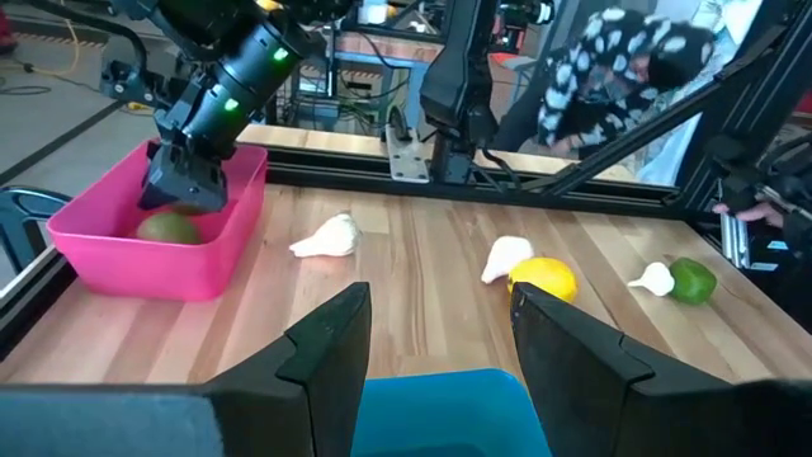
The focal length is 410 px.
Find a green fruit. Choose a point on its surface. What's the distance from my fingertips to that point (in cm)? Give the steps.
Where the fingertips would meet: at (446, 303), depth ≈ 11.0 cm
Green fruit: at (694, 279), depth ≈ 42.9 cm
Forward = object depth - fingertip depth = 42.9 - 11.0 = 31.9 cm
Right of the fingertips ≈ 29.1 cm
Down from the fingertips ≈ 3.2 cm
Distance = √(forward² + right² + down²) = √(31.9² + 29.1² + 3.2²) = 43.3 cm
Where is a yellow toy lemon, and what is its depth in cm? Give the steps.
Position in the image: (546, 272)
Opposite edges: (511, 271), (576, 283)
Apparent size = √((576 - 511)² + (283 - 271)²) = 66 px
Physical size ≈ 6.1 cm
Distance from the camera = focal length × physical size / apparent size = 410 × 6.1 / 66 = 37.9 cm
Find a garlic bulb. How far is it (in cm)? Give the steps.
Position in the image: (334, 240)
Opposite edges: (317, 228), (336, 255)
Apparent size = √((336 - 317)² + (255 - 228)²) = 33 px
Physical size ≈ 3.3 cm
Distance from the camera = focal length × physical size / apparent size = 410 × 3.3 / 33 = 41.0 cm
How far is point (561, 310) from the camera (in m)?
0.087
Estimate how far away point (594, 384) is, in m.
0.068
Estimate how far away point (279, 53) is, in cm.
32.1
